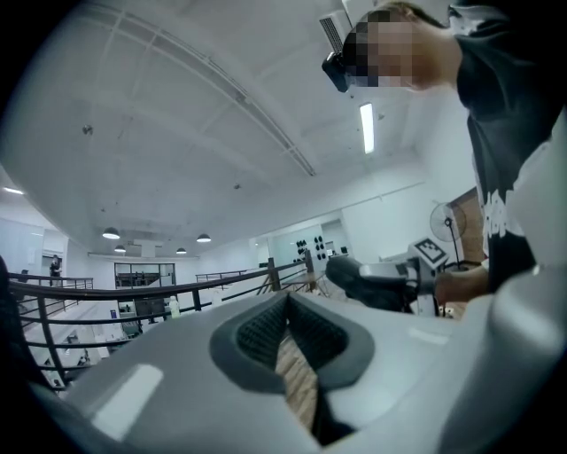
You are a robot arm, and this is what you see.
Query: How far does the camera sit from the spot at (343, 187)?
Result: Its depth is about 362 cm.
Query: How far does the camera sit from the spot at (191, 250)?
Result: Its depth is about 686 cm.
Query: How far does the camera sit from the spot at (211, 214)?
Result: Its depth is about 536 cm.
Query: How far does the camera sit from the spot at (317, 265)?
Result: Its depth is about 586 cm.
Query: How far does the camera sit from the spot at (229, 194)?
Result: Its depth is about 449 cm.
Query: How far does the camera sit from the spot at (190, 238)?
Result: Its depth is about 688 cm.
